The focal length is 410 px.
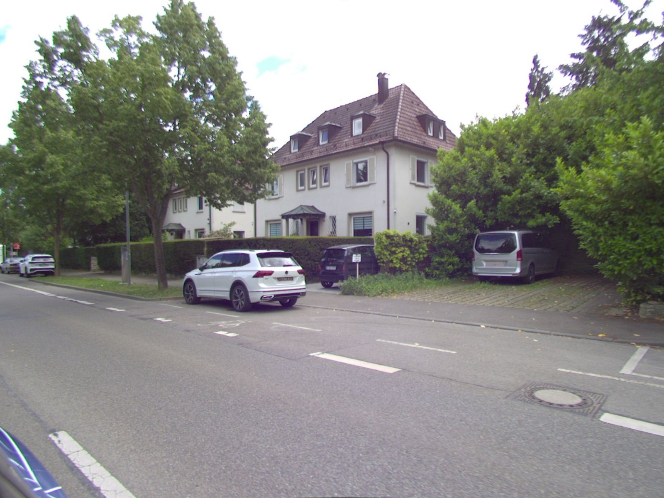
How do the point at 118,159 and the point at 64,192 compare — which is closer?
the point at 118,159

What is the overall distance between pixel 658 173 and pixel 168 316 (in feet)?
35.8

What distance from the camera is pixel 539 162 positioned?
15853mm

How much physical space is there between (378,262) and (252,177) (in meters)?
5.96

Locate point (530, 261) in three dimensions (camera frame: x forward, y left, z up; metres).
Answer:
(14.14, -6.90, -0.41)

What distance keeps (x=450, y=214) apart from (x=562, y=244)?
580 cm

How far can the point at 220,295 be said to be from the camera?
11821 millimetres

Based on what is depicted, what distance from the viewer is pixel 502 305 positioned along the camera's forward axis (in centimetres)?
1008

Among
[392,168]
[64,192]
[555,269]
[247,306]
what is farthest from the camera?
[64,192]

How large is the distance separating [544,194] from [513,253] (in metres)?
2.54

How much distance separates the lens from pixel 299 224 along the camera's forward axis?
1026 inches

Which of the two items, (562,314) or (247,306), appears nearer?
(562,314)

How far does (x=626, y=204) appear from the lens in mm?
7701

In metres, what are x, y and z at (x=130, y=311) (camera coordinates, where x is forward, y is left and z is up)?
(11.72, 5.59, -1.69)

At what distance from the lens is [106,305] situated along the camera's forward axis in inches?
526

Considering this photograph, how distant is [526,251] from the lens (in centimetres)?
1399

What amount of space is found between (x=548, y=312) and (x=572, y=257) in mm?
10221

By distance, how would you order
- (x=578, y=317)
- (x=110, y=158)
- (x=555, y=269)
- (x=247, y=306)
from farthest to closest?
(x=555, y=269)
(x=110, y=158)
(x=247, y=306)
(x=578, y=317)

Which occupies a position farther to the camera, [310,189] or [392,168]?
[310,189]

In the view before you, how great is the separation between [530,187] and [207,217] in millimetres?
26474

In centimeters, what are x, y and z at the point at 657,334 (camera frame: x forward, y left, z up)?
(679, -550, -140)

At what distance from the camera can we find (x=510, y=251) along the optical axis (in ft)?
45.8

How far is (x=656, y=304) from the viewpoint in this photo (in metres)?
7.79
